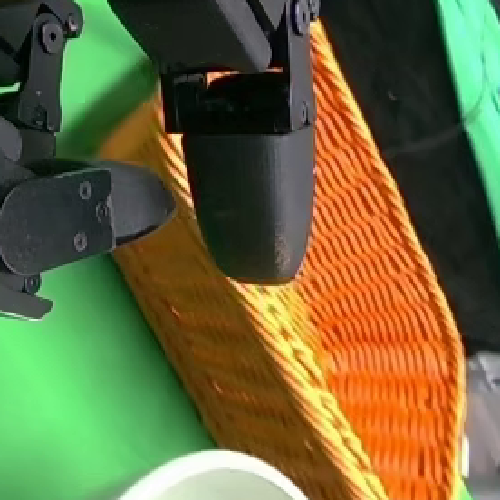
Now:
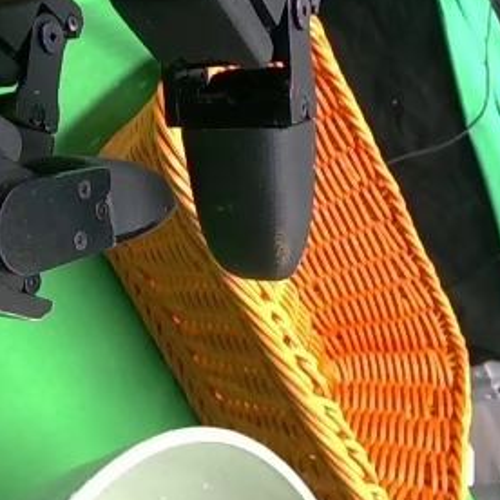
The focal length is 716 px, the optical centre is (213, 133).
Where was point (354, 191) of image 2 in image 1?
[351, 186]
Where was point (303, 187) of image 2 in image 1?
[303, 193]
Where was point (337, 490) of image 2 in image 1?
[333, 478]
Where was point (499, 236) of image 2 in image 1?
[493, 229]
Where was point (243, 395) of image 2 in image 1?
[241, 387]
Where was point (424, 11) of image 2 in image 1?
[422, 6]
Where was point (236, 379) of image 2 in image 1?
[234, 370]
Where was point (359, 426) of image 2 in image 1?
[354, 417]
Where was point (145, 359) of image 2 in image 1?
[146, 351]
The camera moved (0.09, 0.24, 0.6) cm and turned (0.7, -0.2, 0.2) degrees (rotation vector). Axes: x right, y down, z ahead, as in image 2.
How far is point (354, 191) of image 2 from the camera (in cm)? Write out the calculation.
In image 1: (351, 186)
Lens distortion: small
Without the rotation = (351, 186) rotated by (-0.7, 0.2, -0.2) degrees = (354, 194)
Shift in y = 194 − 191 = 3 px, too small to triangulate
Depth by eye ≈ 44.9 cm
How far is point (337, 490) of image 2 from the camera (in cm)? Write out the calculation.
In image 1: (333, 478)
Lens distortion: small
Without the rotation = (333, 478) rotated by (-0.7, 0.2, -0.2) degrees = (338, 489)
Shift in x = 338 − 337 = 1 px, too small to triangulate
Depth by eye ≈ 30.1 cm
